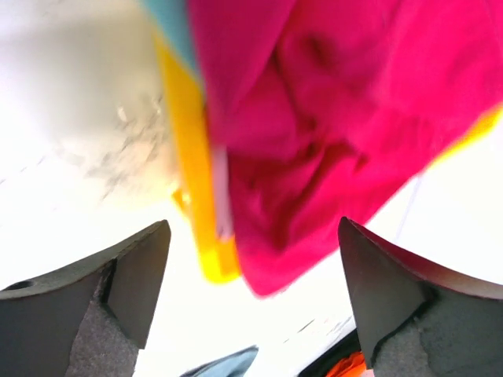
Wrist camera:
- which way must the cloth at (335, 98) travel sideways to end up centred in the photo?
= left
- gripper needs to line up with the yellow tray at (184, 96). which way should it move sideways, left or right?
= left
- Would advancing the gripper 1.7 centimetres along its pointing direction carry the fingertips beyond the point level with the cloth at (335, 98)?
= no
